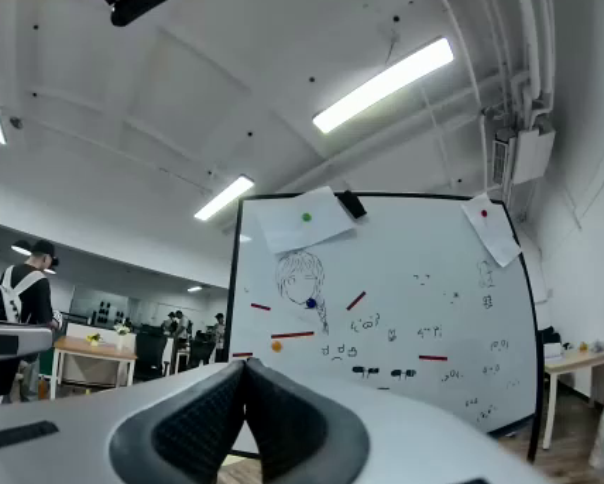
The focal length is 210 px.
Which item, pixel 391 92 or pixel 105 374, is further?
pixel 105 374

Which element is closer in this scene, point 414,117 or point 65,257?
point 414,117

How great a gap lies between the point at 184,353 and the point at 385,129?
14.841 feet

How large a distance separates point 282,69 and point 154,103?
1615 millimetres

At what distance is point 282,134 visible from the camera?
2760 mm

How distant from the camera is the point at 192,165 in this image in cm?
299.6

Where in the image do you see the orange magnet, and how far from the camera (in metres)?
(275, 346), 0.587 metres

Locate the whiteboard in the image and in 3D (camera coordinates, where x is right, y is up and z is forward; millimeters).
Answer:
(435, 301), at (443, -185, 662)

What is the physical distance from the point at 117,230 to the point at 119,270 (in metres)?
1.41

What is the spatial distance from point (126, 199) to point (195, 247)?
174.5 centimetres

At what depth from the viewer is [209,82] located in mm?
1948

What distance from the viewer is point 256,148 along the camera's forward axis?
2.92 m

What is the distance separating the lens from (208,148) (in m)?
2.79

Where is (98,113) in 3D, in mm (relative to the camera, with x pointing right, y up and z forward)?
(-2534, 1790, 1760)

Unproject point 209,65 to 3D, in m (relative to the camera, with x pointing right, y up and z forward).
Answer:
(-0.869, 1.915, 1.777)

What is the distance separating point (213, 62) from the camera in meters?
1.76

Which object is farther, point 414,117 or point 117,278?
point 117,278

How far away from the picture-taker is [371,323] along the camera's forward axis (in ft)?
2.06

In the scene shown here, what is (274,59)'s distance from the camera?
6.092 ft
